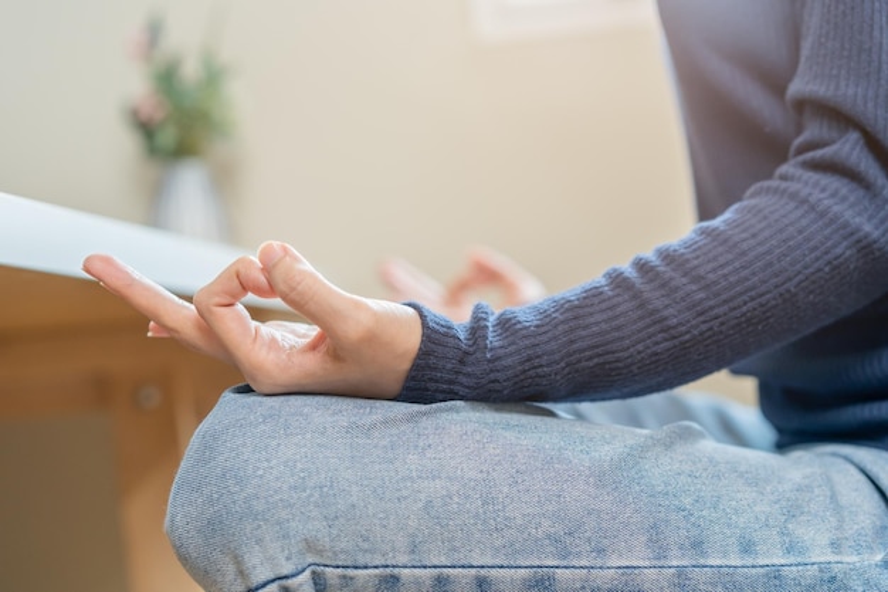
The distance from the camera to the flower arrangement is 1.7 m.
Between the spot at (484, 233) and the spot at (424, 446), the one more in the foreground is the spot at (424, 446).
The vase @ (190, 202) is more remote from the camera than the spot at (31, 453) by 0.8 m.
Measured in 3D, the distance from the vase @ (190, 202) to the spot at (633, 154) is 0.6 m.
The range from the camera to the spot at (633, 154) is 1.7 m.
The 3D distance between the spot at (484, 233) and the flower arrangement @ (179, 98) comes to 0.4 m.
